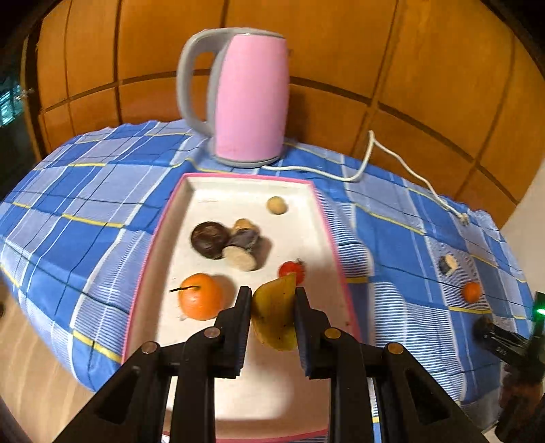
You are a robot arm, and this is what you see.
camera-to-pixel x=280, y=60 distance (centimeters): 23.1
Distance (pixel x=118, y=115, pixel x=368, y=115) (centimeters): 76.0
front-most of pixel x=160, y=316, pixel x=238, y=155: pixel x=160, y=316
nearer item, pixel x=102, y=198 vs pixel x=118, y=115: pixel x=102, y=198
